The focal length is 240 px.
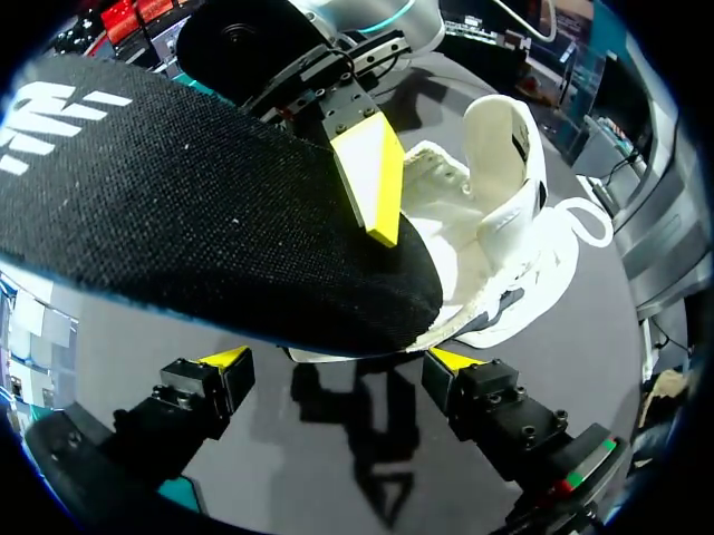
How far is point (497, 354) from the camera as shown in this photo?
0.17 metres

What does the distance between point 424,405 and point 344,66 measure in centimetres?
22.4

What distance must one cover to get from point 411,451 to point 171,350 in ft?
0.83

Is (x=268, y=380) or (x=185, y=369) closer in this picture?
(x=185, y=369)

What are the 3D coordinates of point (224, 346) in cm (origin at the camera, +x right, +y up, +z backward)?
(-11.6, -7.4, -19.0)

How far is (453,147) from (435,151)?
235mm

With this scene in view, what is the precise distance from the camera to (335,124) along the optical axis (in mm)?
77

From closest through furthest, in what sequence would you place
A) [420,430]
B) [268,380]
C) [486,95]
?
[420,430] < [268,380] < [486,95]

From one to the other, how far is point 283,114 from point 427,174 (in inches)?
3.24

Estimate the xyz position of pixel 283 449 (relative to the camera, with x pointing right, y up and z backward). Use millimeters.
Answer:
(-54, -152, -147)

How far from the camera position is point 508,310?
0.470 ft

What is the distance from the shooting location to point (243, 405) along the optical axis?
0.17 meters

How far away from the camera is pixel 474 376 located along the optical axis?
0.06 metres

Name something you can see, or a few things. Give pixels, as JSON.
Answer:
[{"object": "insole", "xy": [189, 222]}]

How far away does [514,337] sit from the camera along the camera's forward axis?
0.17 meters

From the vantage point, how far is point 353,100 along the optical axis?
0.08 m

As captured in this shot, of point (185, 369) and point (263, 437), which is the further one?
point (263, 437)

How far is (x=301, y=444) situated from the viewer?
0.15 m
